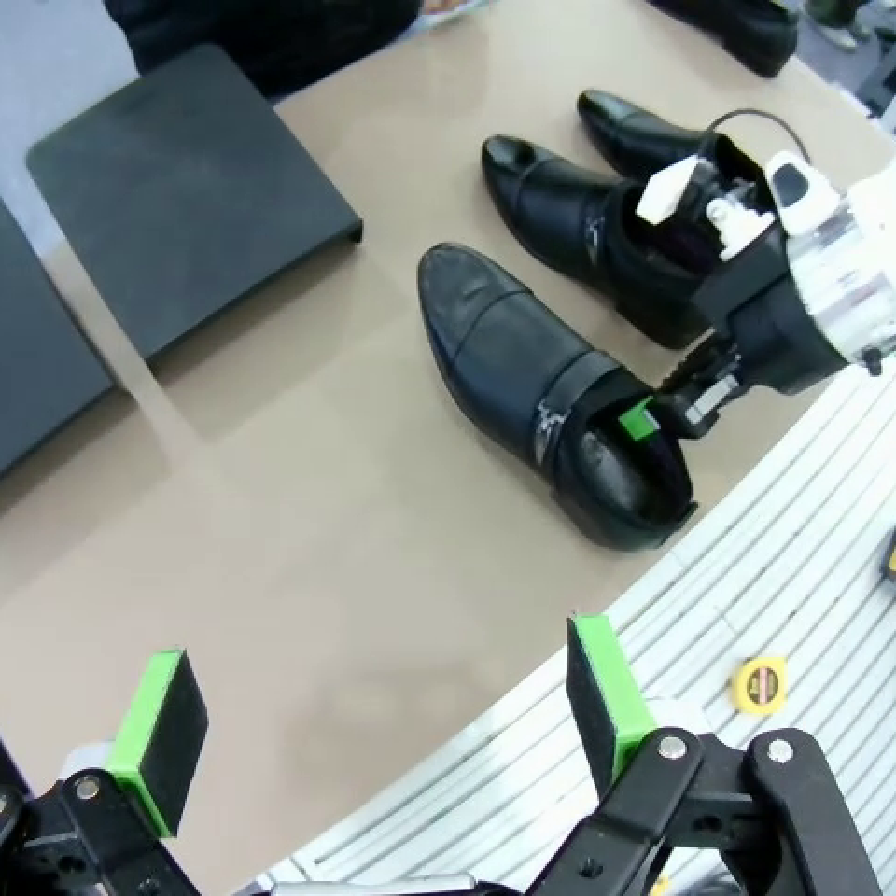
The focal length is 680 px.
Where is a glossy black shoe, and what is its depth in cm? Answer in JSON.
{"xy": [553, 400], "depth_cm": 44.3}
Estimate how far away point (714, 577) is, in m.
0.630
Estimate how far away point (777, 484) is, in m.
0.653
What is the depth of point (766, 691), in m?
0.569
